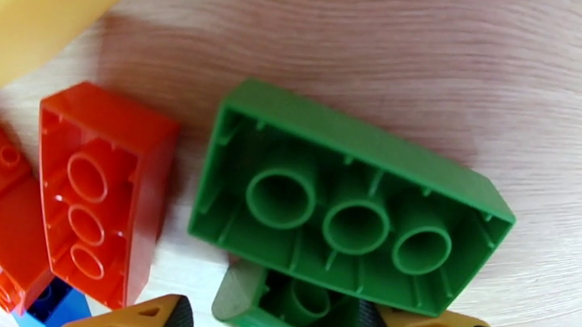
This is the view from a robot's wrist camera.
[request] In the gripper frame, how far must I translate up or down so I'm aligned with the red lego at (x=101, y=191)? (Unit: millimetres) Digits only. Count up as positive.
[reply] 39
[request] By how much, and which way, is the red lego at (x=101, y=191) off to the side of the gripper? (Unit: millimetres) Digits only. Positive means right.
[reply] -43
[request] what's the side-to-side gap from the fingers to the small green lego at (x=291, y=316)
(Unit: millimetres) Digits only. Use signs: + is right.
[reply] 3
